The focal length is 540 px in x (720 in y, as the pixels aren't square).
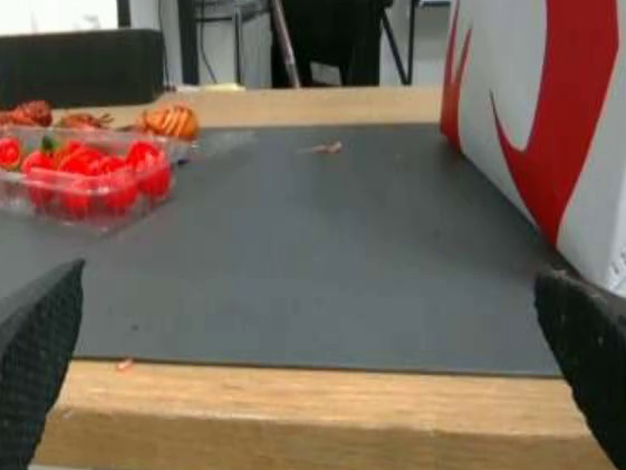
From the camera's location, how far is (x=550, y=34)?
28.5 cm

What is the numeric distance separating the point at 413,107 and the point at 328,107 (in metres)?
0.102

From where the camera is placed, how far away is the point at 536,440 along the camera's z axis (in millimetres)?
179

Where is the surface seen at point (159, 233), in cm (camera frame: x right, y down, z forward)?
(-9.6, 0.0, 33.1)

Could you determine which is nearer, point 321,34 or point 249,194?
point 249,194

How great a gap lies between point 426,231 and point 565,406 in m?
0.144

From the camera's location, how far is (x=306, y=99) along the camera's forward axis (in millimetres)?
736

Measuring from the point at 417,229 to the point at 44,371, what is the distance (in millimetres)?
261

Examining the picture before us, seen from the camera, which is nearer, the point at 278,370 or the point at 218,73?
the point at 278,370

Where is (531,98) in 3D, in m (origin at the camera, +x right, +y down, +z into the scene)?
(0.117, -0.055, 0.306)

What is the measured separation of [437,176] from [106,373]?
0.924 ft

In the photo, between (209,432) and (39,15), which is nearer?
(209,432)

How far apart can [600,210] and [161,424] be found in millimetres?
199

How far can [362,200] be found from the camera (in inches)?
14.87

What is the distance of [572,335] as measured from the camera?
0.110 metres

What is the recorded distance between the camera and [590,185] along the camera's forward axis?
256mm

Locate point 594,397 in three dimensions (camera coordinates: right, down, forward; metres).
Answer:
(0.051, 0.023, 0.104)

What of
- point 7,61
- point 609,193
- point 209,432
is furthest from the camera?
point 7,61

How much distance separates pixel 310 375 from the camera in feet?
0.687

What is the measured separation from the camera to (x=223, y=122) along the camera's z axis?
0.632 meters

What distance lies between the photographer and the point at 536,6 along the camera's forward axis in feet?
0.978

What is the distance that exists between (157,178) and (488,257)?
216 mm

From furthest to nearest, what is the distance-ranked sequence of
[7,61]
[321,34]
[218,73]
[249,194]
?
1. [321,34]
2. [218,73]
3. [7,61]
4. [249,194]
